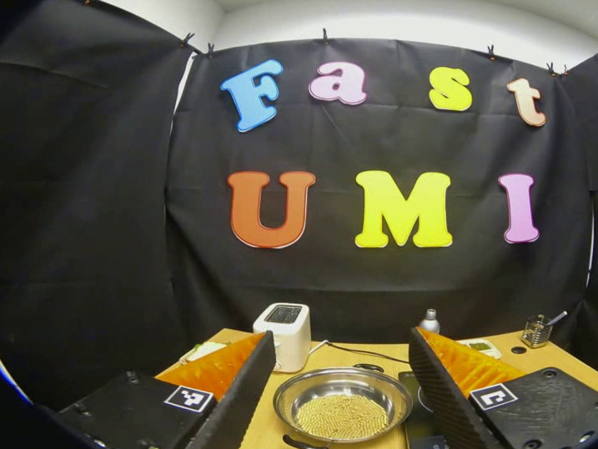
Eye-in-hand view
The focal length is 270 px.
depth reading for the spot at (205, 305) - 896 mm
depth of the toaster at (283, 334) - 558 mm
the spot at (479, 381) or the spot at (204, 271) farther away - the spot at (204, 271)
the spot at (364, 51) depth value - 870 mm
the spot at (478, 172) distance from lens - 783 mm
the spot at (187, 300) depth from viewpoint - 901 mm
